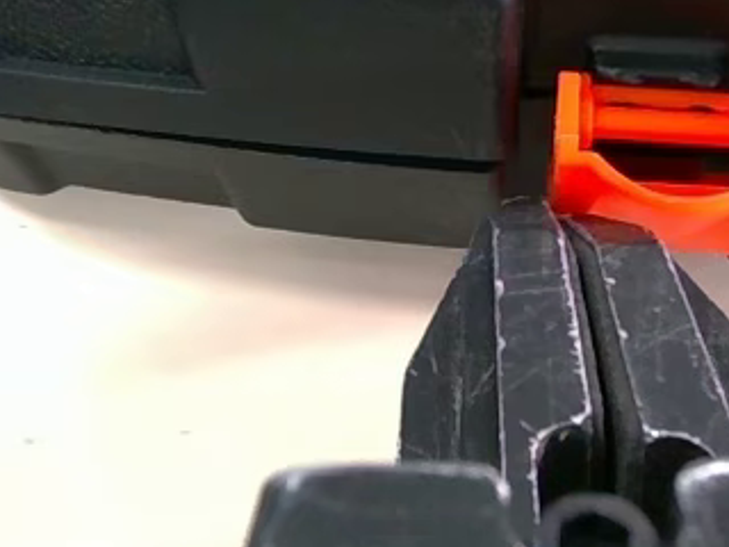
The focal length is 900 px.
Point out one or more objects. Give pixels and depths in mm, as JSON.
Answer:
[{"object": "orange latch", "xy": [682, 153], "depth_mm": 96}]

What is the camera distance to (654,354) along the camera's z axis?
6.6cm

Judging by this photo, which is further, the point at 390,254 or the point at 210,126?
the point at 390,254

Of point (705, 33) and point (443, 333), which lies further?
point (705, 33)

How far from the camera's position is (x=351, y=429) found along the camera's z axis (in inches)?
5.19

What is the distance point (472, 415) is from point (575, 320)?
0.012 metres

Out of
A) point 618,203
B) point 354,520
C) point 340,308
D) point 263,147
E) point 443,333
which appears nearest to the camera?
point 354,520

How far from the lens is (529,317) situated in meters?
0.070

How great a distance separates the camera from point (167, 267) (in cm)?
15.0

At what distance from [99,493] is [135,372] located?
1.8 centimetres

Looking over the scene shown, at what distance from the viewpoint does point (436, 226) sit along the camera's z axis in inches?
5.08

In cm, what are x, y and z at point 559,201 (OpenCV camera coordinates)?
(2.2, -0.8, 9.8)

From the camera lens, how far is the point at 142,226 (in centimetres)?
15.5

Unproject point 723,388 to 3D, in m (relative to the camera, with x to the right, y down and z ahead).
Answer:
(0.026, 0.008, 0.064)

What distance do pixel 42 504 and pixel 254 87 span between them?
0.222 feet

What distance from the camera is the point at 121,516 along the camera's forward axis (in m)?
0.131

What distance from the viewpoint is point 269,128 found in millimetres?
110

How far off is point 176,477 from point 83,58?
5.9 cm
